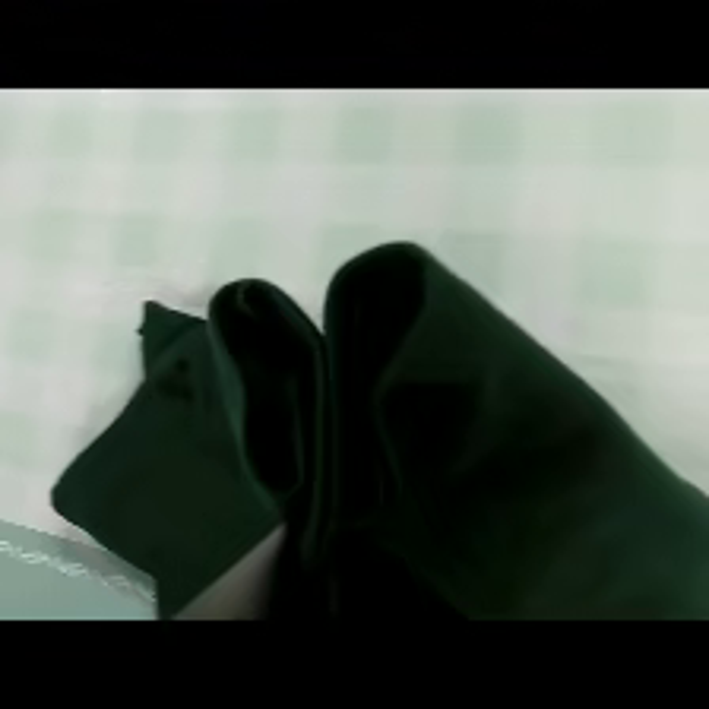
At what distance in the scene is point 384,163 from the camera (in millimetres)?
463

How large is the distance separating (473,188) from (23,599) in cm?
40.5

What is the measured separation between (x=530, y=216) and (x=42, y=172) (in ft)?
1.239

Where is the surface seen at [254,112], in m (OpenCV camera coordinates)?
(-0.037, -0.198, 0.508)

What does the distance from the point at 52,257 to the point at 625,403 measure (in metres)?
0.413

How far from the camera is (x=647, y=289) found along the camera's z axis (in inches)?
15.28

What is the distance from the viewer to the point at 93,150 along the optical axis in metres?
0.557

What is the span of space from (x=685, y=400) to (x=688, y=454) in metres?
0.027

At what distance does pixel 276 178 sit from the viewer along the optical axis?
0.491 metres

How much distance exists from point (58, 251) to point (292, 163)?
0.637 ft

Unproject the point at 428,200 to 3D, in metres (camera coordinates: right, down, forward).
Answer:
(0.075, -0.119, 0.446)

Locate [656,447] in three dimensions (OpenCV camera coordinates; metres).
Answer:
(0.179, 0.027, 0.372)

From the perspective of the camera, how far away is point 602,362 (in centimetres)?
39.0

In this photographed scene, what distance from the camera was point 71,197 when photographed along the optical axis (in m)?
0.557

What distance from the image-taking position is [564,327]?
401mm

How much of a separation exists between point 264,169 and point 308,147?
0.111ft

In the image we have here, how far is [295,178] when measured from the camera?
1.594 ft

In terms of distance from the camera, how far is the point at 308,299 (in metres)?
0.466
